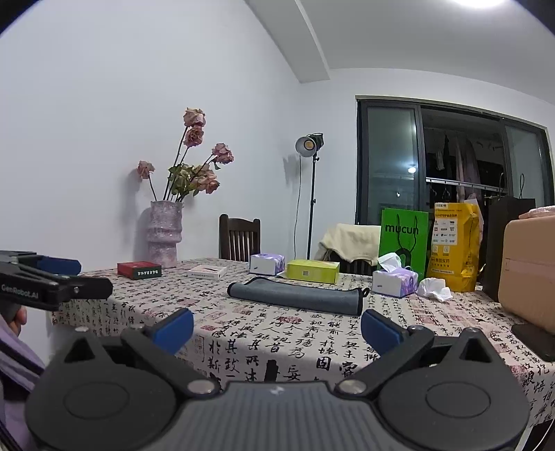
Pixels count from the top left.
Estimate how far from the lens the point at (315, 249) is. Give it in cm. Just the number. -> 226.8
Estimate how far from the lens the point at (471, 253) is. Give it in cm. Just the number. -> 73.2
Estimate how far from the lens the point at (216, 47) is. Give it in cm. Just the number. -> 109.0
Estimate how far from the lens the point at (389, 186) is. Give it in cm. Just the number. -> 229.6
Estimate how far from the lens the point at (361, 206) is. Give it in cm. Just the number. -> 234.9
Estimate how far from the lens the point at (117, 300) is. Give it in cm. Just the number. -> 44.6
